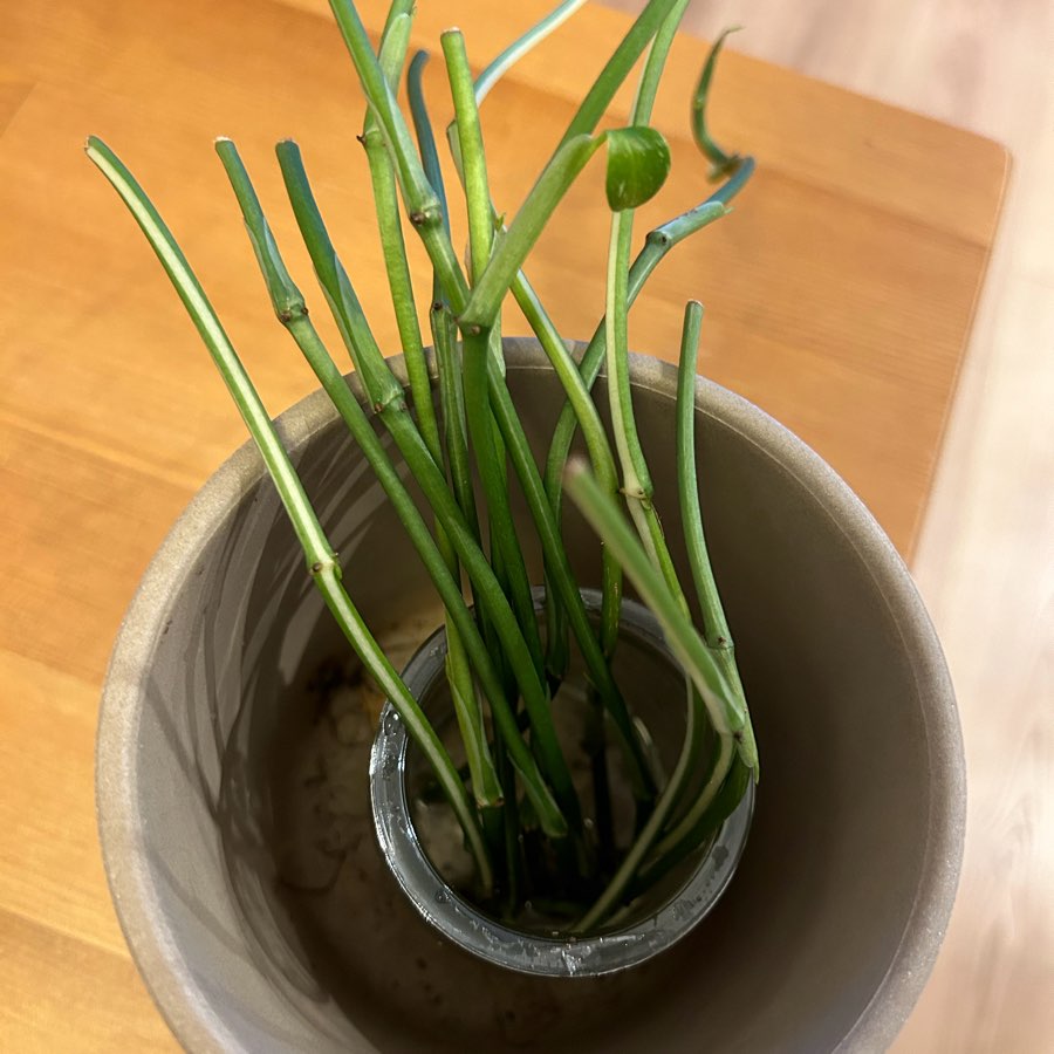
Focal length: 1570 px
Q1. is the clear glass jar thinner than 10 cm across
Return JSON.
A1. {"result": true}

Q2. How far is the clear glass jar at pixel [437, 871] away from the green stem at pixel [292, 499], in cm? Return JSON.
A2. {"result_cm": 11.3}

Q3. Which sits closer to the camera, the clear glass jar or the green stem at pixel [292, 499], in this frame? Return JSON.
A3. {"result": "green stem"}

